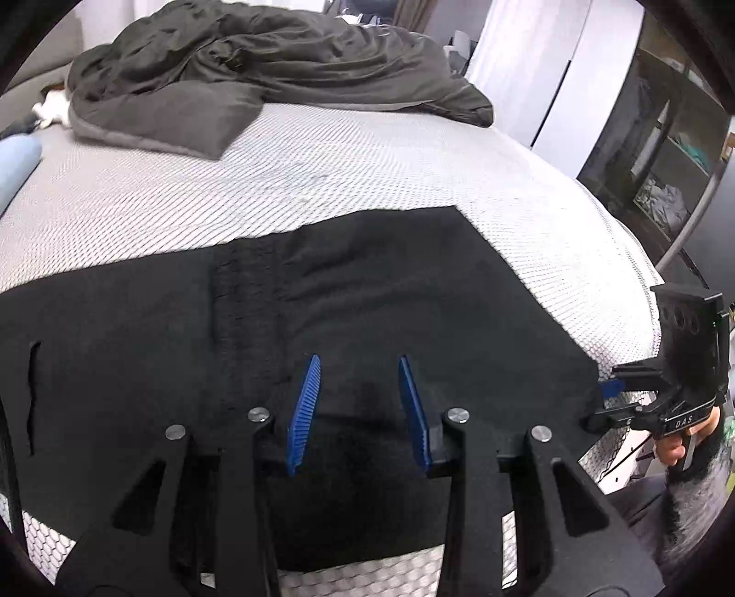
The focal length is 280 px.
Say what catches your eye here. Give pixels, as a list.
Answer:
- honeycomb quilting (321, 165)
- crumpled dark grey duvet (257, 69)

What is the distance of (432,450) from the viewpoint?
0.218 ft

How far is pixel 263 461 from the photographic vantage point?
2.45 inches

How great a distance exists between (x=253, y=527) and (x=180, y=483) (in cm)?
2.3

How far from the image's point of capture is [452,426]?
7.2 cm

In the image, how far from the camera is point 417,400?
0.088 m

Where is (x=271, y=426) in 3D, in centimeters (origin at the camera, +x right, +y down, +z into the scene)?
(-2.6, 3.7, 7.2)

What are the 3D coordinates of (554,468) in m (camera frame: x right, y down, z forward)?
(0.052, 0.046, 0.053)

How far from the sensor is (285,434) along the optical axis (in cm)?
7.0

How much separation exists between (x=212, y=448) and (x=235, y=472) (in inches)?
0.48

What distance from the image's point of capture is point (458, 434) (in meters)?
0.070

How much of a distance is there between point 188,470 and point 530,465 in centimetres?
8.8

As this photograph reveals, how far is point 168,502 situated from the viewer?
0.128 ft

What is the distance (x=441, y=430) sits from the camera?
0.239ft

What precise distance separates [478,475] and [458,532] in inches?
0.65
